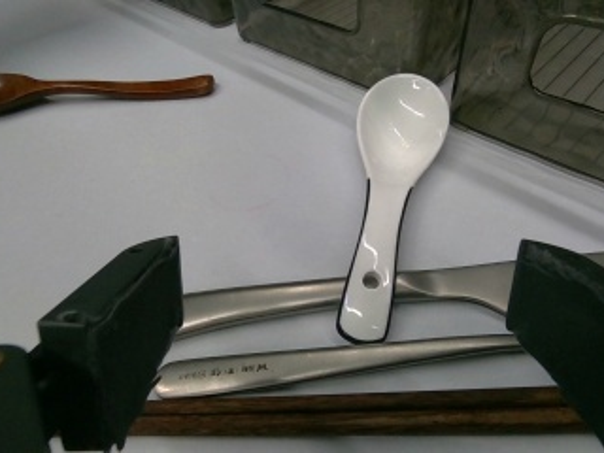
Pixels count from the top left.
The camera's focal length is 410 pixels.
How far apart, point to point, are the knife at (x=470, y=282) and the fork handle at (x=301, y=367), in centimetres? The knife at (x=470, y=282) and the fork handle at (x=301, y=367) sit about 6.6 centimetres from each other.
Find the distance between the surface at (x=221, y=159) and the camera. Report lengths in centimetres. The range from the camera to the surface at (x=221, y=159) is 20.7 centimetres.
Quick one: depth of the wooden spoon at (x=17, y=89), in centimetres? The distance between the lens and the wooden spoon at (x=17, y=89) is 25.4 centimetres.
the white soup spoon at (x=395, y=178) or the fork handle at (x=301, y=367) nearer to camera In the depth comparison of the white soup spoon at (x=395, y=178) and the fork handle at (x=301, y=367), the closer one is the fork handle.
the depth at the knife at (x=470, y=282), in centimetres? The knife at (x=470, y=282) has a depth from the camera of 14.4 centimetres.
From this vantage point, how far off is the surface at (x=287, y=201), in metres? Looking through the camera, the surface at (x=287, y=201) is about 0.183 metres away.
